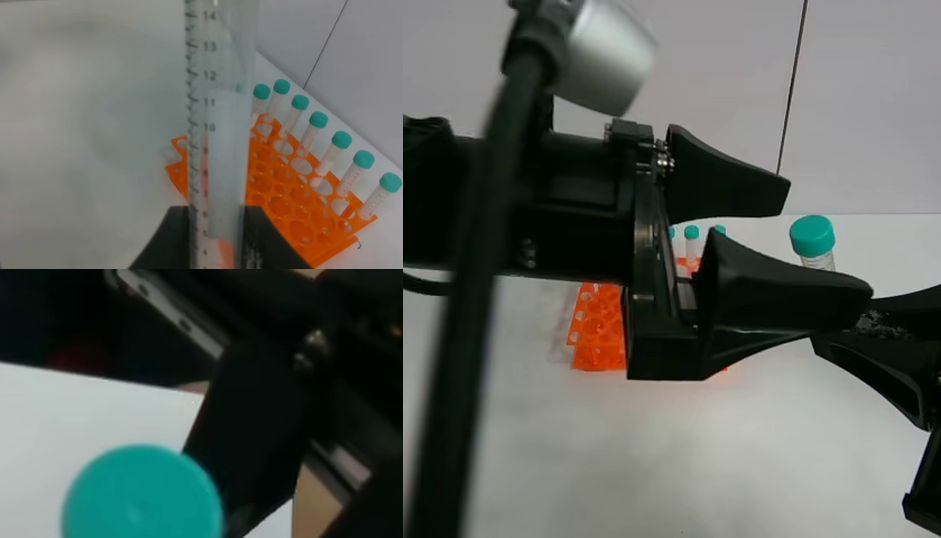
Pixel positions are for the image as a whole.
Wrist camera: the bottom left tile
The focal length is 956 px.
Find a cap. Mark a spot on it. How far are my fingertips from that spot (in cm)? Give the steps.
Where the fingertips would meet: pixel (218, 528), depth ≈ 12.4 cm
Cap: pixel (139, 532), depth ≈ 12.3 cm
Forward = object depth - fingertip depth = 12.3 - 12.4 = -0.1 cm
Right of the fingertips ≈ -1.0 cm
Down from the fingertips ≈ 0.0 cm
Distance = sqrt(forward^2 + right^2 + down^2) = sqrt((-0.1)^2 + (-1.0)^2 + 0.0^2) = 1.0 cm
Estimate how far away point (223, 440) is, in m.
0.207
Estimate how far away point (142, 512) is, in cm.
12.5
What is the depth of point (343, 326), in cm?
20.3
